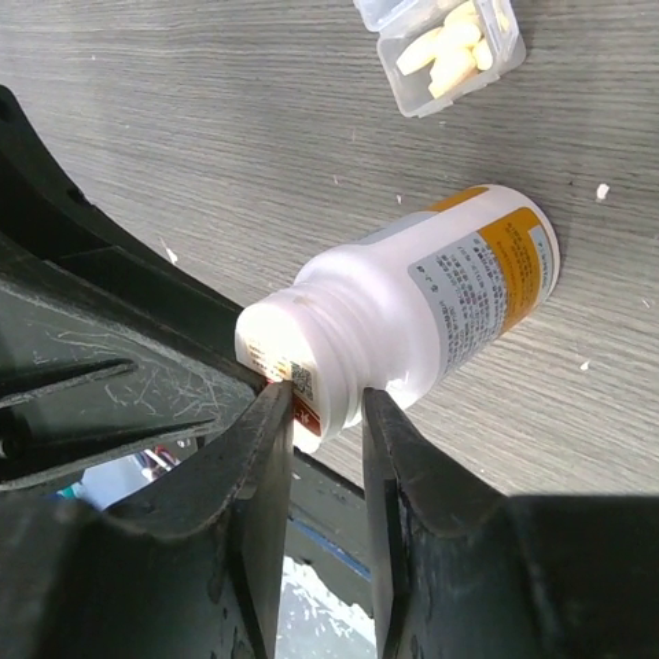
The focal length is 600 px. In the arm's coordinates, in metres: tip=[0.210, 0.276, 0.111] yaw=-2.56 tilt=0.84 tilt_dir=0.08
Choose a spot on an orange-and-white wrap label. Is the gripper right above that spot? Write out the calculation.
Orange-and-white wrap label: at (477, 282)
Where the gripper would land: (324, 398)
Error right in the image ≈ 0.008 m
Error up in the image ≈ 0.018 m
Image right, in the arm's axes = (cos(yaw), sin(yaw)) = (cos(-2.56), sin(-2.56)) = (-0.836, -0.549)
Image up, in the arm's axes = (-sin(yaw), cos(yaw)) = (0.549, -0.836)
Move = error right · image right + error up · image up = 0.008 · (-0.836, -0.549) + 0.018 · (0.549, -0.836) = (0.003, -0.019) m
Target = tip + move = (0.210, 0.276) + (0.003, -0.019) = (0.213, 0.257) m
Length of the move = √(0.003² + (-0.019)²) = 0.019 m
Lined up (within 0.02 m)? 0.019 < 0.02, so yes
